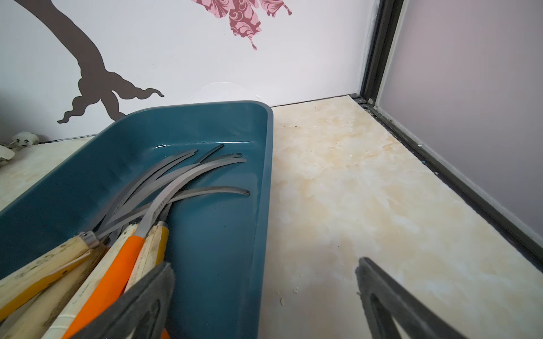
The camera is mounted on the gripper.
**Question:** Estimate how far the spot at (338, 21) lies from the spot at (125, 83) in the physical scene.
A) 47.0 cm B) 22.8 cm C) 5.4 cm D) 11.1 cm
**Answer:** A) 47.0 cm

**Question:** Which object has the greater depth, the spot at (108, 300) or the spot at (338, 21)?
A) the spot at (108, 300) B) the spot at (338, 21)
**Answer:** B) the spot at (338, 21)

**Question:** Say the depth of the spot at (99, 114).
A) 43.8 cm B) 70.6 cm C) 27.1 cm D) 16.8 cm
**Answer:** A) 43.8 cm

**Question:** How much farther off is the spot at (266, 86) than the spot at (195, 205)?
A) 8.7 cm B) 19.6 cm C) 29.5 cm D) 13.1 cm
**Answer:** B) 19.6 cm

